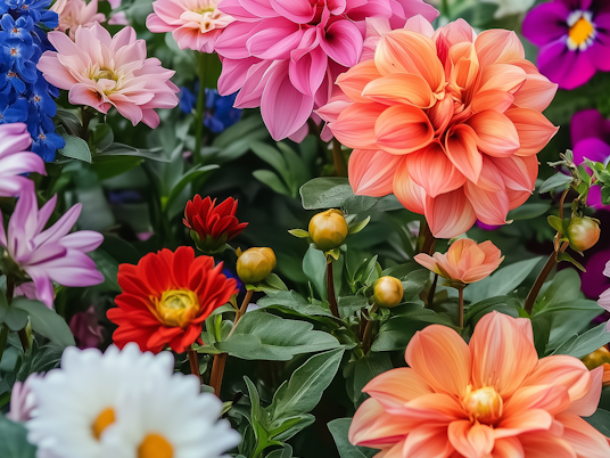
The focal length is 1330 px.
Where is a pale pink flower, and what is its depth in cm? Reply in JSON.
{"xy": [108, 73], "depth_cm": 58.3}
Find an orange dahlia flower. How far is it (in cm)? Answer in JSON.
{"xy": [481, 430], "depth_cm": 50.7}
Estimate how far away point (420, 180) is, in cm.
52.4
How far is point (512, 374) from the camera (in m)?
0.529
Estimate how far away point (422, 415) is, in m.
0.510
